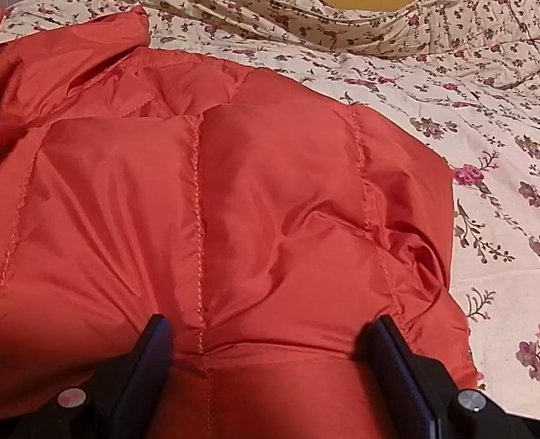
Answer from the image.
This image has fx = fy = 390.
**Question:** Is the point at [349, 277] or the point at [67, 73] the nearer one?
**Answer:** point at [349, 277]

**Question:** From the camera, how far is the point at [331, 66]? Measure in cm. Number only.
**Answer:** 48.2

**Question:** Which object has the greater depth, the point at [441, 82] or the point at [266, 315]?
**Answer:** point at [441, 82]

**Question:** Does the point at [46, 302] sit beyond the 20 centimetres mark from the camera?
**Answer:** no

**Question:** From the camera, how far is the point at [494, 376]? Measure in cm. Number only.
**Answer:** 12.8

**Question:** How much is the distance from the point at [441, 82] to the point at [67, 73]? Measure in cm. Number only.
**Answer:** 48.9

